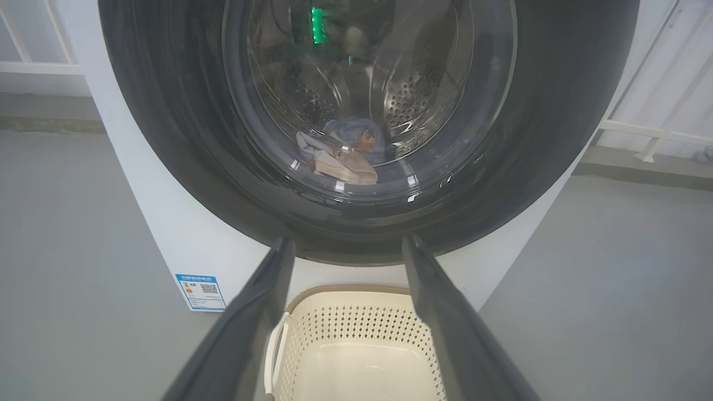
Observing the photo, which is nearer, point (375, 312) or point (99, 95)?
point (99, 95)

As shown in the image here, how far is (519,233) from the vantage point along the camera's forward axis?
417 millimetres

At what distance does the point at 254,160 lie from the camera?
1.021 feet

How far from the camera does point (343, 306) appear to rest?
1.553 feet

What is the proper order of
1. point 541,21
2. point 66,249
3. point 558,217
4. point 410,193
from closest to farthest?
point 541,21 < point 410,193 < point 66,249 < point 558,217

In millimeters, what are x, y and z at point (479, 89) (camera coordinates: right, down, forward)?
(139, -116, 299)

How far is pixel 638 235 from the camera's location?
85.8cm

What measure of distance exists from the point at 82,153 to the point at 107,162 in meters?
0.087

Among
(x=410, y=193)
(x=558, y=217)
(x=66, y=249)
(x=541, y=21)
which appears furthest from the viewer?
(x=558, y=217)

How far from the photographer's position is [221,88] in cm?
27.8

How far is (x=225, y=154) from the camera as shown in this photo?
0.296m

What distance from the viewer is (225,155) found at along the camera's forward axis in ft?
0.973

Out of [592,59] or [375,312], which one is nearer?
[592,59]

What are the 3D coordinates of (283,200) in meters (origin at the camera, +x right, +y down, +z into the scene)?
(-0.087, 0.008, 0.332)

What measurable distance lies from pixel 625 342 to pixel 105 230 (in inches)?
47.40

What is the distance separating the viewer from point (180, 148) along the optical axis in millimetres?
282

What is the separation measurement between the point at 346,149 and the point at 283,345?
290 millimetres

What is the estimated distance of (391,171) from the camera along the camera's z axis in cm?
38.3

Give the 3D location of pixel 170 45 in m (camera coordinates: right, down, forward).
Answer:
(-0.167, -0.135, 0.239)

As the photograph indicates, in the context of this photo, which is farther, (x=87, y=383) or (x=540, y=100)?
(x=87, y=383)

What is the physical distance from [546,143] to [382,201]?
0.196 m

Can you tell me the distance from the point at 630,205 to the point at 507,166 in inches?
45.17

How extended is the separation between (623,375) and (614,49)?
61.3 cm
